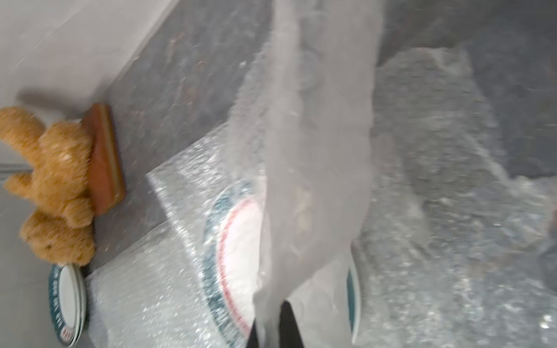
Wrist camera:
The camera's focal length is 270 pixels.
How far does the camera sit from point (234, 52)? Answer in a sentence.
Answer:
The estimated depth of point (234, 52) from the camera is 35.1 centimetres.
Out of point (501, 78) and the brown slab located at (106, 160), which is closer in? Answer in a sentence.
Answer:
Of point (501, 78) and the brown slab located at (106, 160), the one in front from the camera's view is point (501, 78).
Which is the more faraway one, point (504, 291) or point (151, 147)? Answer in a sentence.
Answer:
Out of point (504, 291) and point (151, 147), the one further from the camera is point (151, 147).
